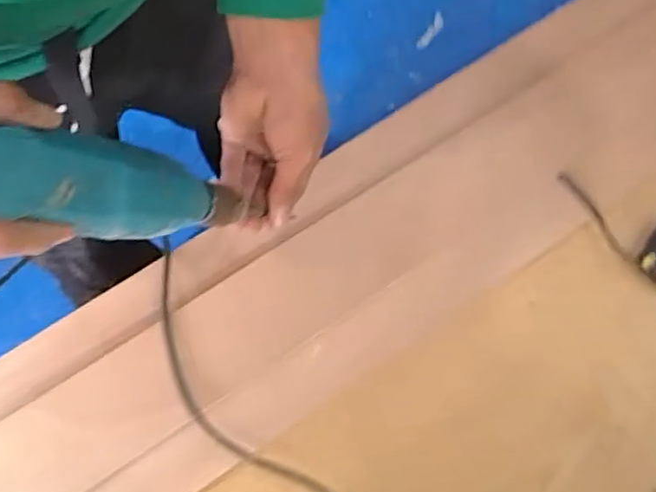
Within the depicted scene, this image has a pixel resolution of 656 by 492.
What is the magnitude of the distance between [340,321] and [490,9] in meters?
1.024

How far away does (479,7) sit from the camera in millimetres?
1443

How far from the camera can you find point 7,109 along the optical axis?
322mm

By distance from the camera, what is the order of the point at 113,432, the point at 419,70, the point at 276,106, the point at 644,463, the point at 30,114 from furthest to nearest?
the point at 419,70
the point at 644,463
the point at 113,432
the point at 276,106
the point at 30,114

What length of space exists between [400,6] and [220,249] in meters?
1.048

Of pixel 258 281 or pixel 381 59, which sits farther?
pixel 381 59

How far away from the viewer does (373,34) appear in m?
1.483

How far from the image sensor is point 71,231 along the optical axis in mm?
351

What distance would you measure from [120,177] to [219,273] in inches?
13.37

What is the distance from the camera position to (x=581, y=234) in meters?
0.693

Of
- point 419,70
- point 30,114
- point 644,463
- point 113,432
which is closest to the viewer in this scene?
point 30,114

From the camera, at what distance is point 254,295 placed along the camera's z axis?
698 mm

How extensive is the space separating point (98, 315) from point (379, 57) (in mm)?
1028

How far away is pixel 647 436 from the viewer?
67.9 centimetres

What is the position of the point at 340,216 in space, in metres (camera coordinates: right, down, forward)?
(0.014, -0.034, 0.703)

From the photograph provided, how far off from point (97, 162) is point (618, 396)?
0.607 metres

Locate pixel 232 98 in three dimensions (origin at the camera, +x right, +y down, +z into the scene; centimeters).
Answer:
(-7.4, -11.6, 47.3)

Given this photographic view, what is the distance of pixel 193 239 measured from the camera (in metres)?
0.692

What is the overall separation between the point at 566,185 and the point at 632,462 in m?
0.304

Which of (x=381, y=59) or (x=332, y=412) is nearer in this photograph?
(x=332, y=412)

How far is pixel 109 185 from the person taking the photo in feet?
1.157

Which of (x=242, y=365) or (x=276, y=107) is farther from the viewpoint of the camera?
(x=242, y=365)

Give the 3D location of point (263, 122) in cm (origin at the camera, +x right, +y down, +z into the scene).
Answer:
(-5.1, -9.8, 48.1)
